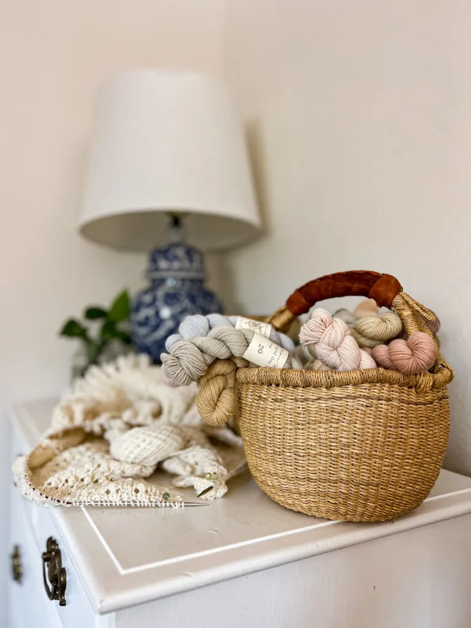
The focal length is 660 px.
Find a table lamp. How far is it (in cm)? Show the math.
Position in the image: (167, 190)
Endpoints: (157, 361), (164, 72)
Size in pixels = √((164 - 157)² + (361 - 72)²) = 289 px
True size ≈ 50.5 cm
Depth = focal length × true size / size in pixels = 660 × 50.5 / 289 = 115.3 cm
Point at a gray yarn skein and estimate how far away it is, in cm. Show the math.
Position in the image: (206, 352)
Endpoints: (162, 363), (293, 356)
Size in pixels = √((293 - 162)² + (363 - 356)²) = 131 px
True size ≈ 13.8 cm
Depth = focal length × true size / size in pixels = 660 × 13.8 / 131 = 69.5 cm
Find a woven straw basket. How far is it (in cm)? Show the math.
Position in the image: (340, 417)
Endpoints: (208, 370), (444, 455)
Size in pixels = √((444 - 208)² + (455 - 370)²) = 251 px
True size ≈ 25.6 cm
Depth = focal length × true size / size in pixels = 660 × 25.6 / 251 = 67.3 cm
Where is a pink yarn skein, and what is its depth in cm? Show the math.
Position in the image: (334, 342)
Endpoints: (306, 321), (375, 368)
Size in pixels = √((375 - 306)² + (368 - 321)²) = 83 px
True size ≈ 8.6 cm
Depth = focal length × true size / size in pixels = 660 × 8.6 / 83 = 68.4 cm
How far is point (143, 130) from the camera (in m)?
1.12
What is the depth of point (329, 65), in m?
1.12
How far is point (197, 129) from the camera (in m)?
1.14
